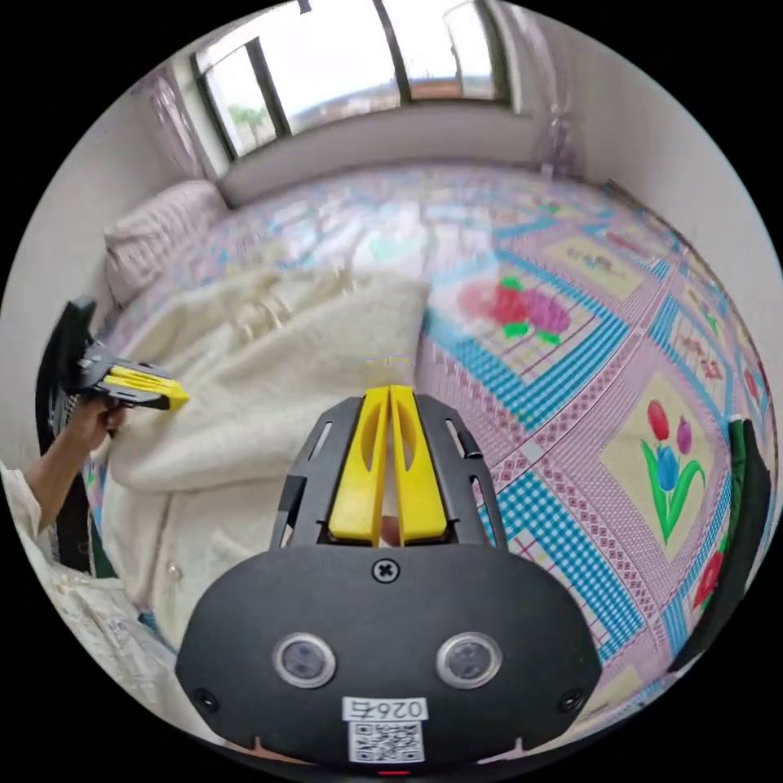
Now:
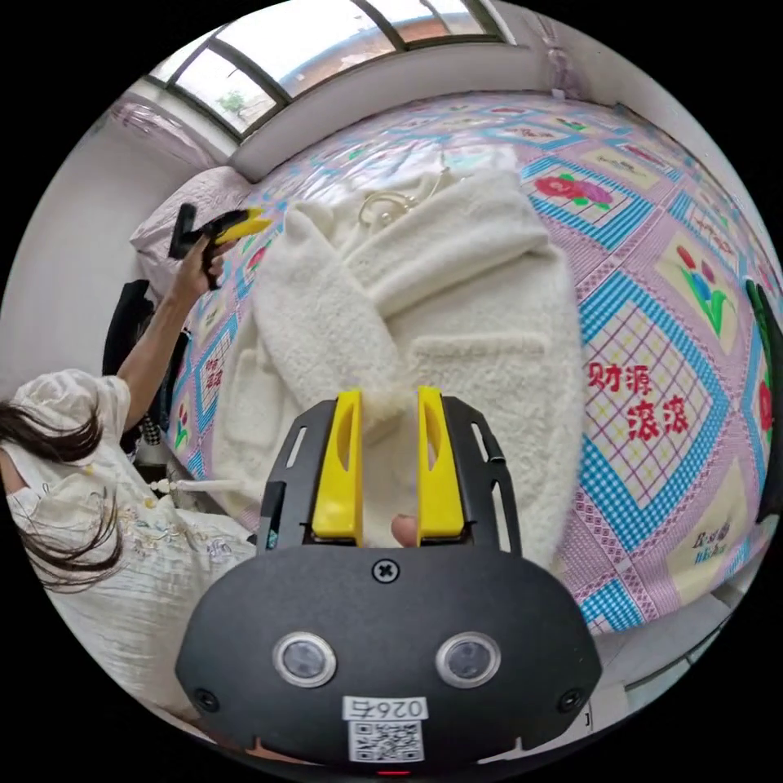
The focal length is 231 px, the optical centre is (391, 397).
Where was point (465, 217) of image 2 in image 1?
[303, 371]
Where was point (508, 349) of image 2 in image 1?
hidden
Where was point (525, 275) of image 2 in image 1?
hidden
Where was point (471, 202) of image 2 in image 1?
[321, 344]
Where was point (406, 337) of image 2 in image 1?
[212, 523]
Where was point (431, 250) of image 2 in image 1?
[249, 421]
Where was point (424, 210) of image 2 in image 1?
[270, 343]
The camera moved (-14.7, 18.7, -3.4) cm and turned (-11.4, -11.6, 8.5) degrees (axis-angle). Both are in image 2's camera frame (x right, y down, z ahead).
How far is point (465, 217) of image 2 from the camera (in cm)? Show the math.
Same point in image 1: (303, 371)
Lens distortion: too large to triangulate
Depth ≈ 24.9 cm
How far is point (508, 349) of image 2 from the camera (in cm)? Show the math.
Same point in image 1: hidden, so can't triangulate
Depth ≈ 21.6 cm
